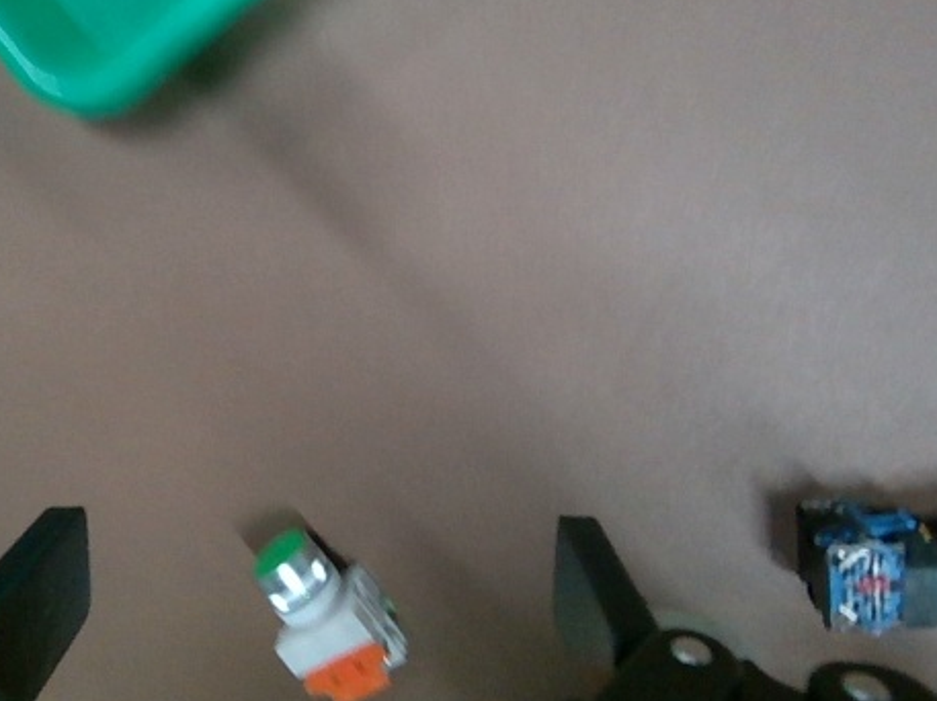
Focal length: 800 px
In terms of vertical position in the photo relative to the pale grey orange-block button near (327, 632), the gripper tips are further up.
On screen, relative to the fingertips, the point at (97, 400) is higher.
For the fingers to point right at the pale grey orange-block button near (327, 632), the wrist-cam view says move down.
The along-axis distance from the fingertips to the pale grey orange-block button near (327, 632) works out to 12 centimetres.
